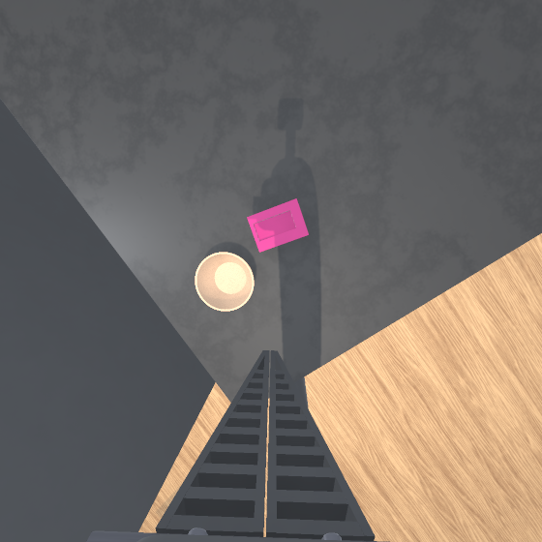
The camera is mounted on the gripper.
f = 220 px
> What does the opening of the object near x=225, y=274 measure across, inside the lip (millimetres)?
105
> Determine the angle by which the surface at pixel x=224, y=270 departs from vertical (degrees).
89
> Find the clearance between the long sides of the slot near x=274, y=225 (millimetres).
31
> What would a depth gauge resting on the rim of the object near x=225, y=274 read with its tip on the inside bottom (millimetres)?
45
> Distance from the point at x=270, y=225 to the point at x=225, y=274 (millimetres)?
150
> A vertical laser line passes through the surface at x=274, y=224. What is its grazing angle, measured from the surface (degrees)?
90
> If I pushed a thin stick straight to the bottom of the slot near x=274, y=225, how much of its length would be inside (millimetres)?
7
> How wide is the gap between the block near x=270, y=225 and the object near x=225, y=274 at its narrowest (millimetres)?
34
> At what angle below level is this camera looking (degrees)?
82
